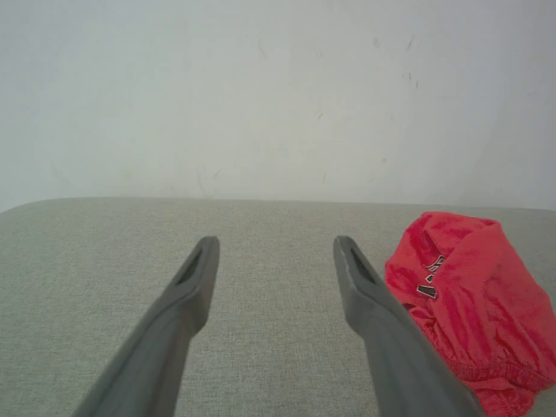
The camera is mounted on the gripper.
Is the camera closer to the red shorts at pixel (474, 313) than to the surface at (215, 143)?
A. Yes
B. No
A. Yes
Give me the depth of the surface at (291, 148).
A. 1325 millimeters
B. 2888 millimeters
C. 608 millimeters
C. 608 millimeters
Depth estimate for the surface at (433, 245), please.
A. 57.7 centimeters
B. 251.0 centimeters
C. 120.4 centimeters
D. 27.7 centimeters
D. 27.7 centimeters
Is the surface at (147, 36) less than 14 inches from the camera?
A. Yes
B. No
B. No
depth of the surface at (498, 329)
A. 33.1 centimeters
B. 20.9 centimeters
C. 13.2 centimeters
B. 20.9 centimeters
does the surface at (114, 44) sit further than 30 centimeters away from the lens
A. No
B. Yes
B. Yes
